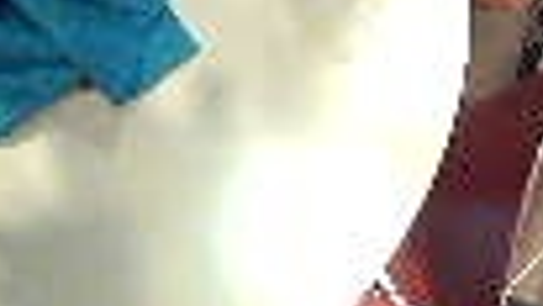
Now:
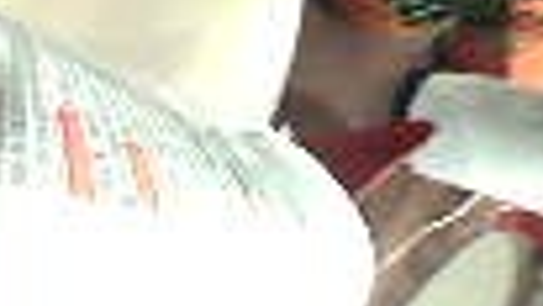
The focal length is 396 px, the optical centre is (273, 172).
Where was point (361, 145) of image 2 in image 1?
[528, 90]
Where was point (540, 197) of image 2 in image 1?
out of view
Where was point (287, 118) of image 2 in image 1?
hidden
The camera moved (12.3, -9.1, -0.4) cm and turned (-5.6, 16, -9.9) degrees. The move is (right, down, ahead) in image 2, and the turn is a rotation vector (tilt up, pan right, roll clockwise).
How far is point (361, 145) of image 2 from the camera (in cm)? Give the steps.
In image 1: (528, 90)
Lens distortion: too large to triangulate
Estimated depth ≈ 68.2 cm
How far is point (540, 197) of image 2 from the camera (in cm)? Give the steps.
In image 1: out of view, so can't triangulate
Estimated depth ≈ 128.6 cm
